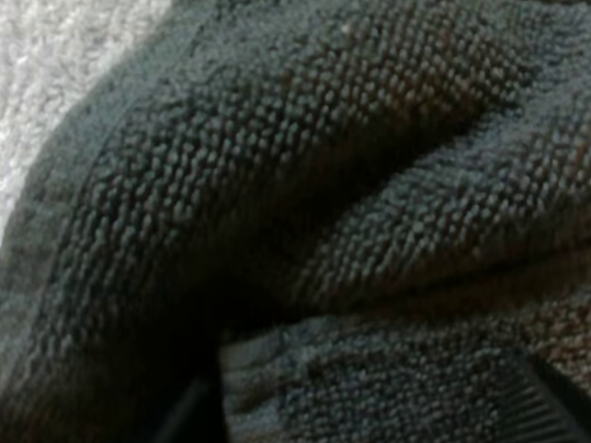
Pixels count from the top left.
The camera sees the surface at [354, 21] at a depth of 11 centimetres.
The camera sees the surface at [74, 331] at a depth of 10 centimetres.
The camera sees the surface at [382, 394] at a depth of 11 centimetres.
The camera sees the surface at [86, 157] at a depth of 10 centimetres.
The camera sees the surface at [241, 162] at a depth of 10 centimetres.
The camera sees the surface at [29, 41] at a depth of 12 centimetres.
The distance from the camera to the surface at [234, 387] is 11 centimetres.
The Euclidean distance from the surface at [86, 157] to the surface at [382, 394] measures 6 centimetres.
